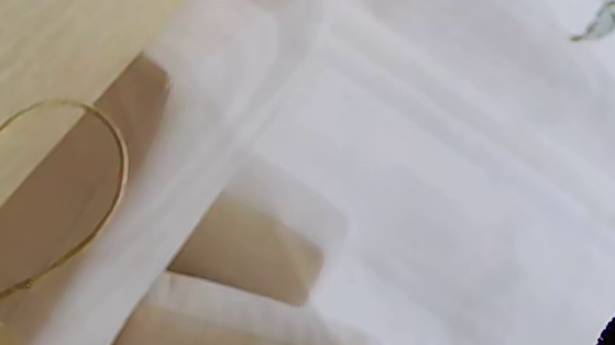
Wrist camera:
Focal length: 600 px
Tell me the distance from the viewpoint to point (75, 278). In centimeters, please. Round it.
Answer:
53 cm
Report the point-to-point distance between point (564, 143) and point (431, 185). In centimeters, please. Round it.
Answer:
20 cm
Find the depth of point (136, 75). In centimeters, please. Round it.
Answer:
63 cm
Work out how much farther point (564, 143) lies from the camera than point (239, 252) does. In centimeters, please. Round it.
Answer:
17 cm
